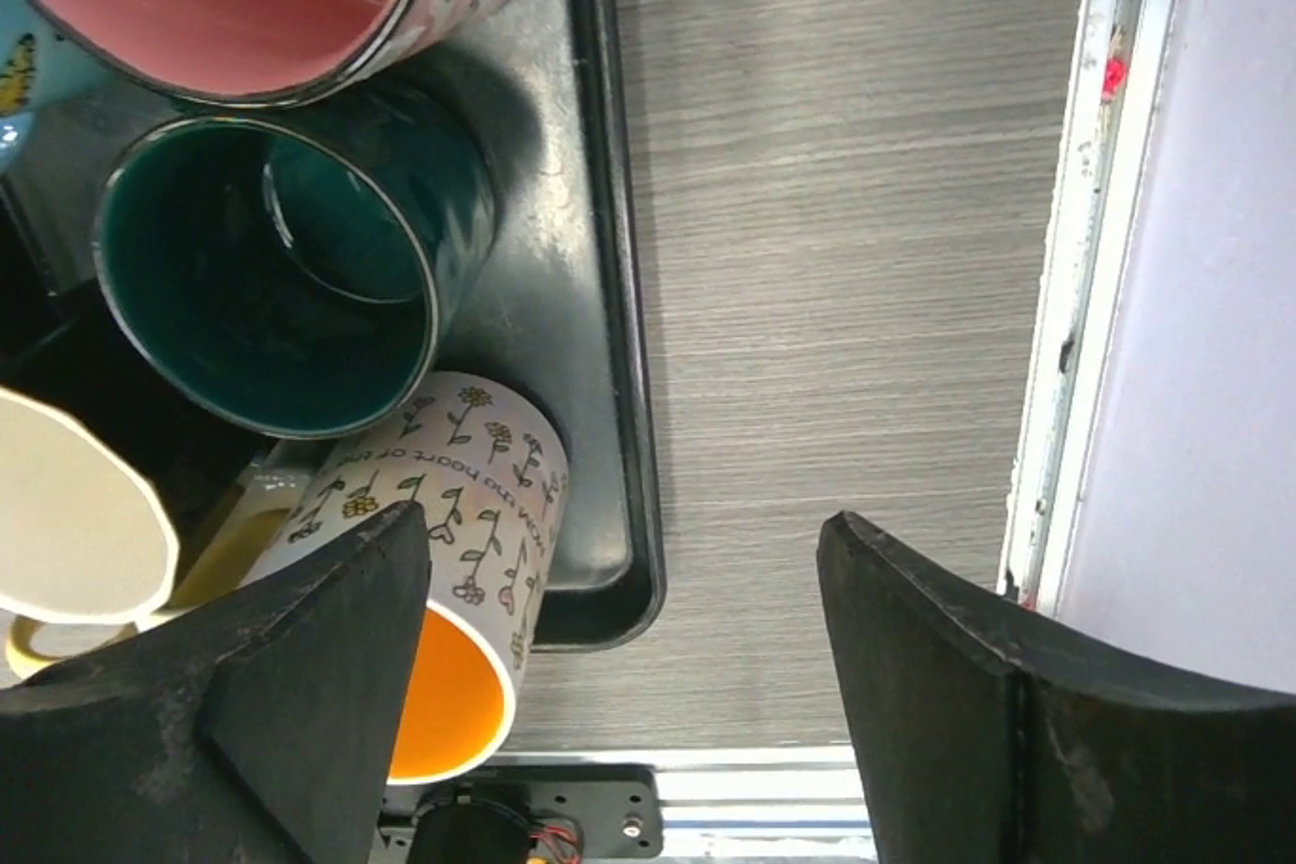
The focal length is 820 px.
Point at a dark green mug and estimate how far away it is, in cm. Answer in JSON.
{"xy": [298, 224], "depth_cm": 28.0}
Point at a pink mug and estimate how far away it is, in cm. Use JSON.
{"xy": [237, 29], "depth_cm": 18.3}
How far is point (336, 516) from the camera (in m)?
0.231
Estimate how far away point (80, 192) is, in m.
0.286
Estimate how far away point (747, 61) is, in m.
0.250
